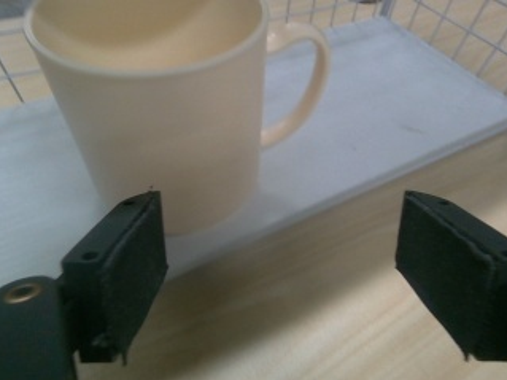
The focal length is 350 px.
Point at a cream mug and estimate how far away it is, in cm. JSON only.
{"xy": [189, 97], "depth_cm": 11.3}
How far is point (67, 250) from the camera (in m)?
0.167
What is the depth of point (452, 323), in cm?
7.9
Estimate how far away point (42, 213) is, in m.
0.179
